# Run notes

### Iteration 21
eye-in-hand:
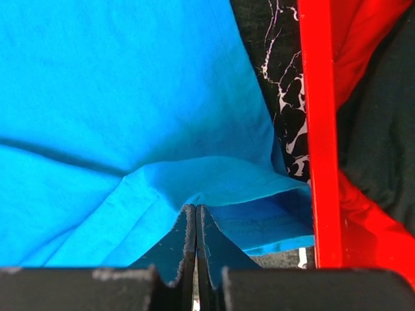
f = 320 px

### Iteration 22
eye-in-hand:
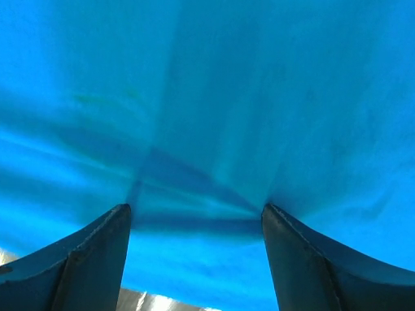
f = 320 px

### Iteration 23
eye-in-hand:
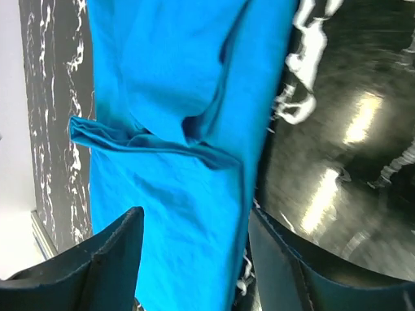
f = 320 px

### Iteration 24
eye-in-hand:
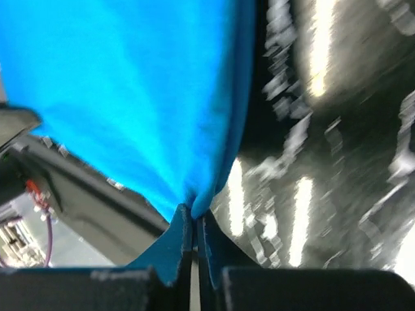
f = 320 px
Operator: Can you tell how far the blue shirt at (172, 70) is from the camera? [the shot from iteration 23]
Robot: Looks like 23.0 centimeters.
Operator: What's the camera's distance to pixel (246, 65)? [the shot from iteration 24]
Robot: Close to 12.5 centimeters.
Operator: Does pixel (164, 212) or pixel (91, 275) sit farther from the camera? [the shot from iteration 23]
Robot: Pixel (164, 212) is deeper.
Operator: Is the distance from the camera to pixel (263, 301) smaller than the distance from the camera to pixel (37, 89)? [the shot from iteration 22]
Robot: No.
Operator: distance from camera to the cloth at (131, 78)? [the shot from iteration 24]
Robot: Depth: 16.4 centimeters.
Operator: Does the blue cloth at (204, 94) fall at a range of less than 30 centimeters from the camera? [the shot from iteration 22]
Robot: Yes.
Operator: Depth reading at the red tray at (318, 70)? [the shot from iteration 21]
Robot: Maybe 15.8 centimeters.
